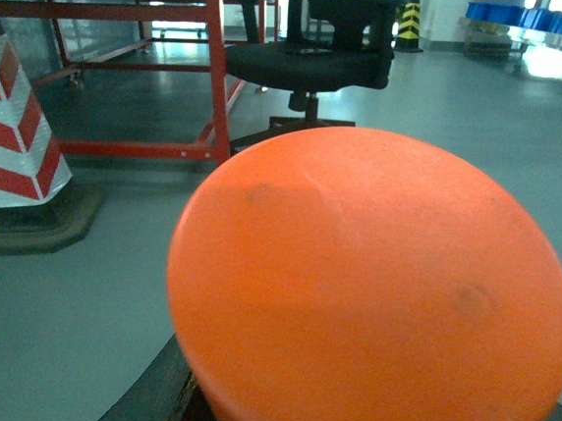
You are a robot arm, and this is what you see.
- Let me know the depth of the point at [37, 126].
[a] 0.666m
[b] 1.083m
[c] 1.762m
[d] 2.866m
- [b]
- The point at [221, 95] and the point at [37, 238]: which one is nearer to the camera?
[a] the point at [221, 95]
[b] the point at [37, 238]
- [b]
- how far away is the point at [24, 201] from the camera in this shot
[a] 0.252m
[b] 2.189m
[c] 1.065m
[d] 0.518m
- [c]
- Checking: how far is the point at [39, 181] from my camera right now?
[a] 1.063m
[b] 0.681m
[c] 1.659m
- [a]
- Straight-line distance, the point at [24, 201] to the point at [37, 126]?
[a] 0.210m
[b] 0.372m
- [a]
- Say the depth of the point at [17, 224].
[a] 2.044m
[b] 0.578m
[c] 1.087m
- [c]
